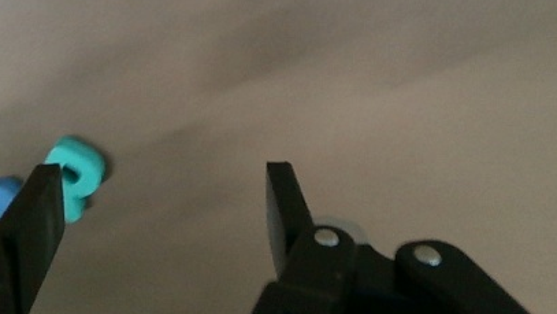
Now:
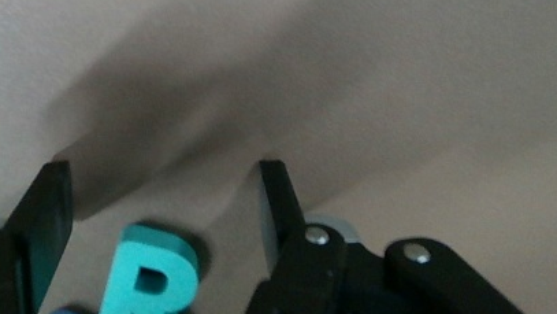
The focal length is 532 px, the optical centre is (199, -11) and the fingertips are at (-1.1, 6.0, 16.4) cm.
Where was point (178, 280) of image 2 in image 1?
[88, 177]
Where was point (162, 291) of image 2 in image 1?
[75, 182]
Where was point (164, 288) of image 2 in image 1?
[77, 180]
